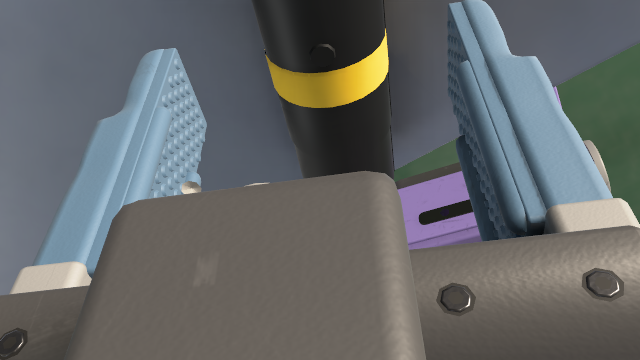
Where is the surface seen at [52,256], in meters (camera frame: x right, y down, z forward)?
(-0.049, 0.014, 0.099)

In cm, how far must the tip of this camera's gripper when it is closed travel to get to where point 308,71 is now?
2.8

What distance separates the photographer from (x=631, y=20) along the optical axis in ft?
0.71

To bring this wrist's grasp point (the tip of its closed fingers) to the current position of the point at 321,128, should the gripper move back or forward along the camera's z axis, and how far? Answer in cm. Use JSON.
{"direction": "forward", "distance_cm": 4.6}

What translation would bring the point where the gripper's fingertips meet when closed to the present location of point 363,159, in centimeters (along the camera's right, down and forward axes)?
(1.8, 2.4, 6.0)

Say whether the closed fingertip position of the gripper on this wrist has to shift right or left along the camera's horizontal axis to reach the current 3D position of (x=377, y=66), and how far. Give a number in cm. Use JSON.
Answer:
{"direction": "right", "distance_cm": 2.1}

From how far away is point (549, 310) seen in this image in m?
0.07

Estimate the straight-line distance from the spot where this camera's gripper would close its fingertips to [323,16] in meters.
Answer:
0.02

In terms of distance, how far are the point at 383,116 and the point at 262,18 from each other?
60 mm

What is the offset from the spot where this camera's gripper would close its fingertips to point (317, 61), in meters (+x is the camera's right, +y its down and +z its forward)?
(0.000, -0.007, 0.022)

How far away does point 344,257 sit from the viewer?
0.05 meters

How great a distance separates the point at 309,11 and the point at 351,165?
2.74 inches

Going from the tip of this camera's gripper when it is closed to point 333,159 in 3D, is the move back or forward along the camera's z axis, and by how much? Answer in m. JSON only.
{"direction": "forward", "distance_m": 0.058}

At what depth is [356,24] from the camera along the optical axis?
17.3 cm

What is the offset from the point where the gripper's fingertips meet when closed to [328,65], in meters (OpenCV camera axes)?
(0.004, -0.006, 0.025)

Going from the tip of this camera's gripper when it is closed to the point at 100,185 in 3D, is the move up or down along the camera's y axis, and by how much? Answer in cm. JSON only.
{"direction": "down", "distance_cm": 3.3}

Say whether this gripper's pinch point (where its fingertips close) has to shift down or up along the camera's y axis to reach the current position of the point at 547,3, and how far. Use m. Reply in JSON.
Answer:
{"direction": "up", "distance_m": 0.037}

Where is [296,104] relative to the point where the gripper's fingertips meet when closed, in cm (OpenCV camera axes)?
(-0.8, 0.4, 4.1)

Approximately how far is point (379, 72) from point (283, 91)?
0.115 feet

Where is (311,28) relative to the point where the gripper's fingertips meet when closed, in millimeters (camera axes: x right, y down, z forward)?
(-2, -16, 15)
